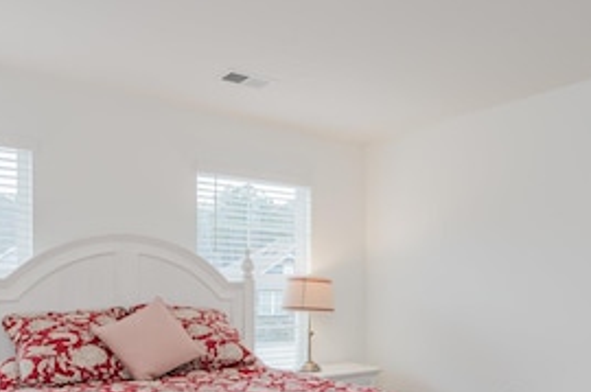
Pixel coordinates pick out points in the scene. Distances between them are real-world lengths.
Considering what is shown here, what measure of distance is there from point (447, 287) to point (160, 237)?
5.92ft

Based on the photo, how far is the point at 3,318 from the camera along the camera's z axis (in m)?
3.44

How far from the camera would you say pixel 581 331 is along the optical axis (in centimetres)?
328

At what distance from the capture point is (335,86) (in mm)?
3709

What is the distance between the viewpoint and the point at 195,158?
4.22 m

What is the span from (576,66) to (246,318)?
7.75 feet

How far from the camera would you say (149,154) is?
407 cm

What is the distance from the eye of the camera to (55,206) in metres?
3.73

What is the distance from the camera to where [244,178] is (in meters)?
4.41

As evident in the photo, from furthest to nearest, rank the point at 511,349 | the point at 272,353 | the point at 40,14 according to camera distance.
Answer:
1. the point at 272,353
2. the point at 511,349
3. the point at 40,14

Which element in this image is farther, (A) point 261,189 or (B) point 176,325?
(A) point 261,189

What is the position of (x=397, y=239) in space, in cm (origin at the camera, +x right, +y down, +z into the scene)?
(73, 32, 461)

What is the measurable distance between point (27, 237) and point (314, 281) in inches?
65.4

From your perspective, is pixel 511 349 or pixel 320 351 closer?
pixel 511 349

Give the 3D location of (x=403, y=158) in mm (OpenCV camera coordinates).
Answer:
(773, -244, 4634)

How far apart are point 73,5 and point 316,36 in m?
0.98

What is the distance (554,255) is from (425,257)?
1.03 m

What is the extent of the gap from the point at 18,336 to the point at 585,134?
119 inches

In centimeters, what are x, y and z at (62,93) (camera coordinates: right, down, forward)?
(-123, -52, 384)

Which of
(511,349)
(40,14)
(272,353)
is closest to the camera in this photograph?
(40,14)

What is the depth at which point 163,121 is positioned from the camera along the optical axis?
414 cm

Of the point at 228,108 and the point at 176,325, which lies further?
the point at 228,108

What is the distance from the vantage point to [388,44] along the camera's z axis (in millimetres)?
3111
